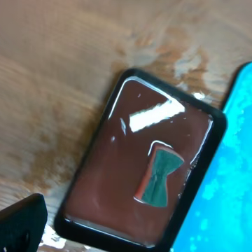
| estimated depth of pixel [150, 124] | 37.1 cm |
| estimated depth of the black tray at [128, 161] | 37.4 cm |
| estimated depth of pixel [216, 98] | 38.2 cm |
